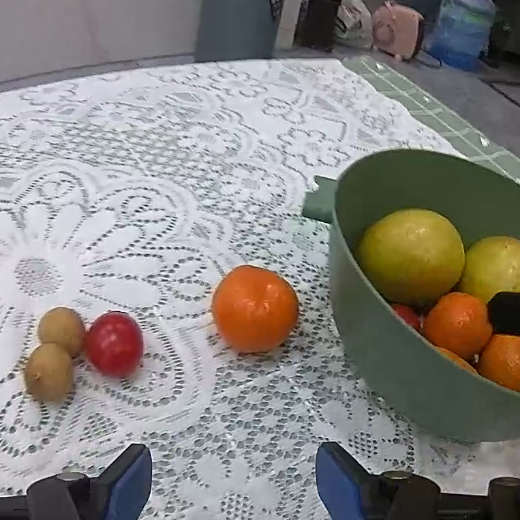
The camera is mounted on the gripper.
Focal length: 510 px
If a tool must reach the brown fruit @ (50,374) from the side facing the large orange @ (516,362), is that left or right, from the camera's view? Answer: Right.
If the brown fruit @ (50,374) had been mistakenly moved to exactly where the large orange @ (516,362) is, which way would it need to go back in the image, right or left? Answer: Left.
